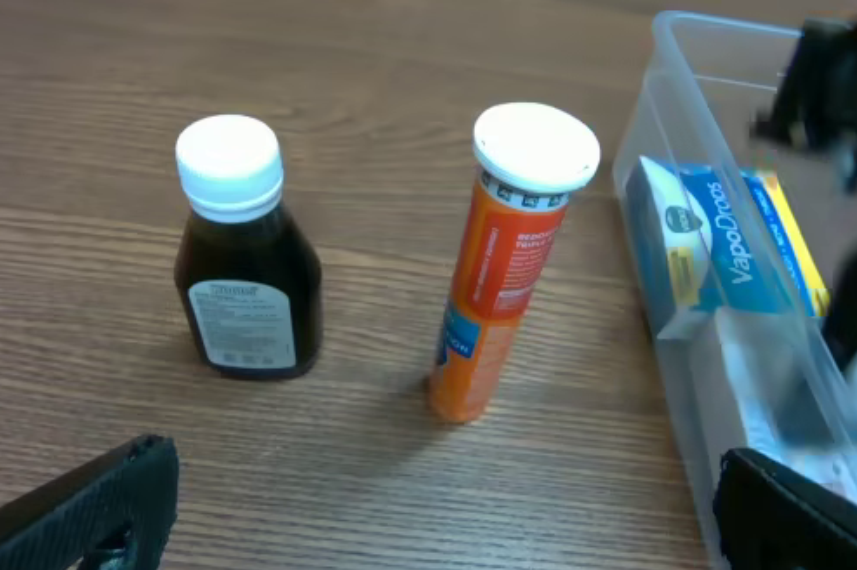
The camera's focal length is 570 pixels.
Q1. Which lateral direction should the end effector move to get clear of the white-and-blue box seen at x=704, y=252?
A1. left

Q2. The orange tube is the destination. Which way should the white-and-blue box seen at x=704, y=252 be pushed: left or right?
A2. left

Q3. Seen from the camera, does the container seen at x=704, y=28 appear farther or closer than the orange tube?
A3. farther

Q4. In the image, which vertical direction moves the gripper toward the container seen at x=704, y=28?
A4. up

